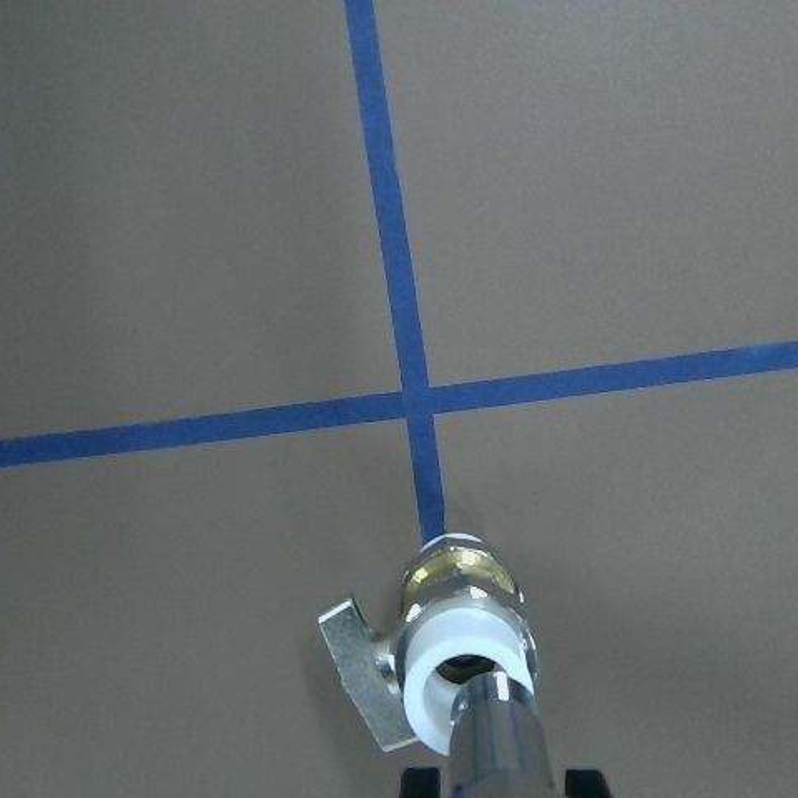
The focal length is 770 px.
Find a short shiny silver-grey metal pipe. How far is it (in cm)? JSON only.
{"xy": [499, 760], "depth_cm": 15.3}
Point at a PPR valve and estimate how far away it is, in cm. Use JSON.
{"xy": [459, 630], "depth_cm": 19.9}
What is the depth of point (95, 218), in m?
0.278
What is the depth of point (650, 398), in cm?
28.4
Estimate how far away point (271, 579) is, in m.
0.290
